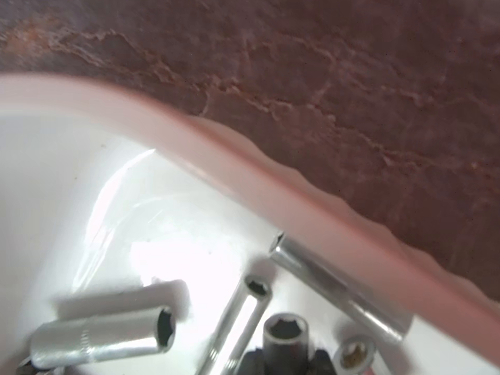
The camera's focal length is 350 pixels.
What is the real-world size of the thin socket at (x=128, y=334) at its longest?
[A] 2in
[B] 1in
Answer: [A] 2in
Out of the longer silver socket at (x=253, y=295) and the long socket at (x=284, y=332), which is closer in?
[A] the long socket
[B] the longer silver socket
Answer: [A] the long socket
